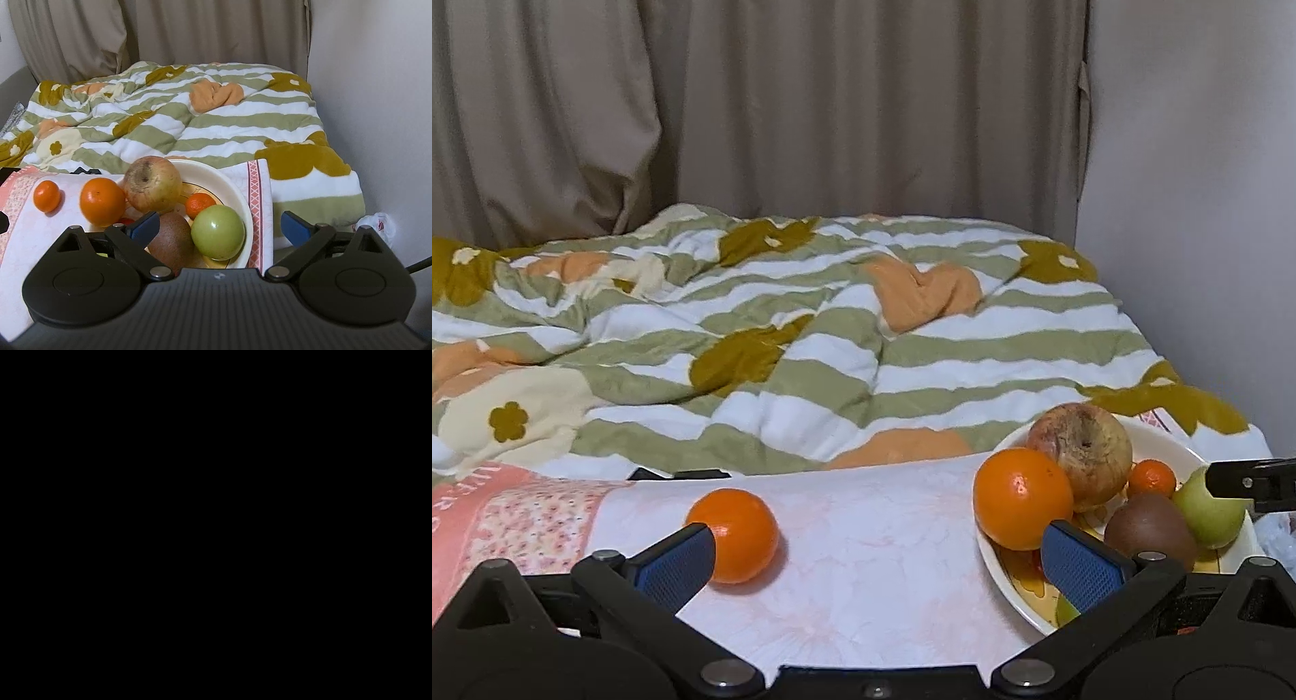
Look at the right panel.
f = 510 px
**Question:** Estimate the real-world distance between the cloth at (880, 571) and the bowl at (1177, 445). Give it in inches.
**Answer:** About 9 inches.

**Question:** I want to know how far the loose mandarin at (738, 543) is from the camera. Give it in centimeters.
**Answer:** About 26 centimeters.

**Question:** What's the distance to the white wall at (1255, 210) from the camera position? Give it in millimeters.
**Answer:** About 662 millimeters.

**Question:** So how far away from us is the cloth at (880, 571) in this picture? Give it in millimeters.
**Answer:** About 283 millimeters.

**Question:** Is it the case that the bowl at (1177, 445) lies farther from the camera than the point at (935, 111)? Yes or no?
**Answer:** No.

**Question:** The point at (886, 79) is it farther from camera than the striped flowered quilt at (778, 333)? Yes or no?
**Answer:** Yes.

